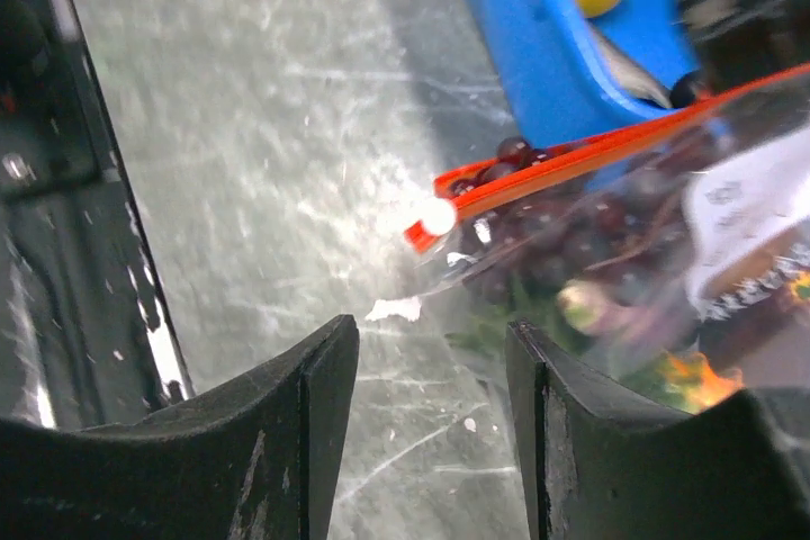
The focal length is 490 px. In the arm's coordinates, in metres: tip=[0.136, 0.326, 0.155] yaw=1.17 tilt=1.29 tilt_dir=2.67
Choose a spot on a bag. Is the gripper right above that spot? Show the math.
Bag: pixel (649, 236)
Spot straight below the gripper: (379, 402)
Offset right in the image ≈ 0.083 m
Offset up in the image ≈ 0.042 m
Image right, in the arm's axes = (cos(yaw), sin(yaw)) = (cos(1.17), sin(1.17)) = (0.390, 0.921)
Image up, in the arm's axes = (-sin(yaw), cos(yaw)) = (-0.921, 0.390)
Move = offset right × image right + offset up × image up = 0.083 × (0.390, 0.921) + 0.042 × (-0.921, 0.390) = (-0.006, 0.093) m
New position = tip + move = (0.136, 0.326) + (-0.006, 0.093) = (0.130, 0.419) m
Length of the move = √((-0.006)² + 0.093²) = 0.093 m
Lined up (within 0.02 m)? 0.093 ≥ 0.02, so no
